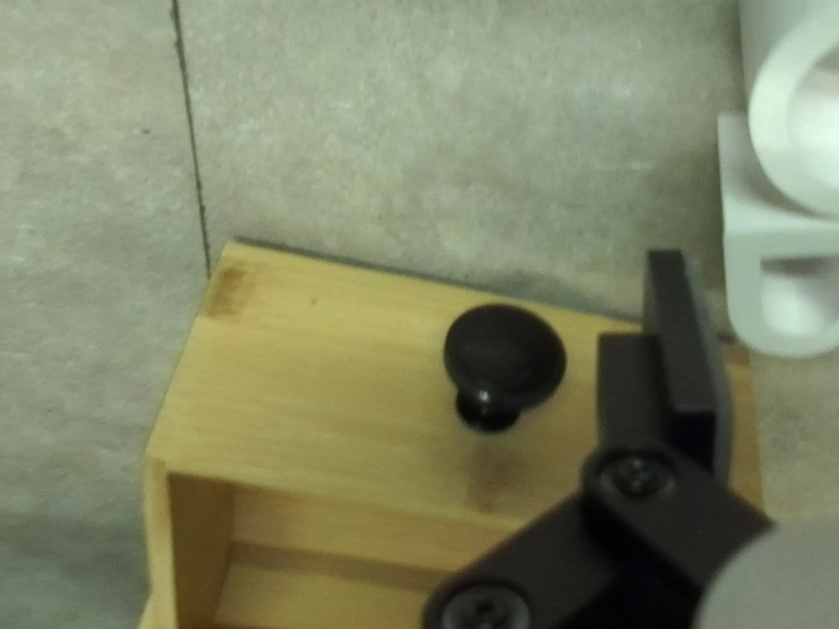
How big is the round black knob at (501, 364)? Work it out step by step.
Real size ≈ 3.0 cm
Edges: (463, 313), (532, 407)
Size in pixels = √((532 − 463)² + (407 − 313)²) = 117 px
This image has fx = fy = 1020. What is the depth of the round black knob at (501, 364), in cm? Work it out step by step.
Distance = focal length × real size ÷ size in pixels = 1020 × 3.0 ÷ 117 = 26.2 cm
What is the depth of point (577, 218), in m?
0.277
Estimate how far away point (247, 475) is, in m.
0.238
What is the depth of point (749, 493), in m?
0.270
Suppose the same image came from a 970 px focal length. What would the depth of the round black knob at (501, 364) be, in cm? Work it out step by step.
Distance = focal length × real size ÷ size in pixels = 970 × 3.0 ÷ 117 = 24.9 cm
